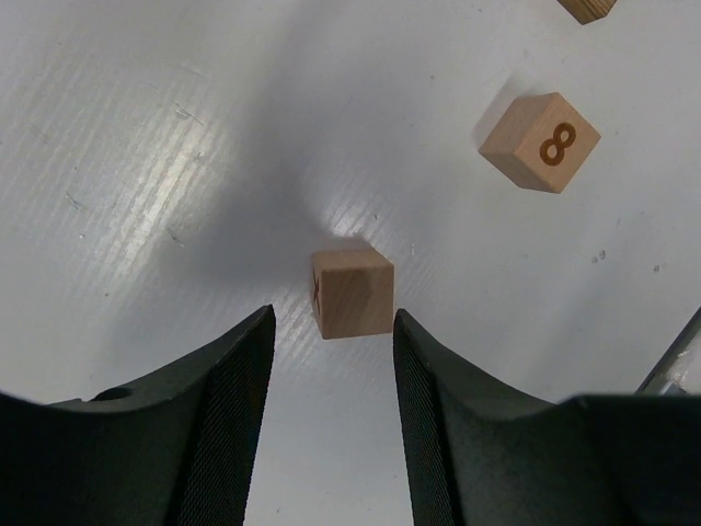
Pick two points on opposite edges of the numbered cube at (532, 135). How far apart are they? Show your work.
Physical size ≈ 3.9 cm
Edges: (505, 115), (578, 169)
Apparent size = sqrt((578 - 505)^2 + (169 - 115)^2) = 91 px
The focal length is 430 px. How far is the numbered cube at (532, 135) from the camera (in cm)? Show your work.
Distance = focal length * physical size / apparent size = 430 * 3.9 / 91 = 18.4 cm
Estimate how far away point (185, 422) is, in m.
0.072
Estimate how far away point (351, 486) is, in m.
0.232
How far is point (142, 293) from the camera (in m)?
0.182
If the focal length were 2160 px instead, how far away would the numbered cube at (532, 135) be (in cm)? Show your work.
Distance = focal length * physical size / apparent size = 2160 * 3.9 / 91 = 92.6 cm
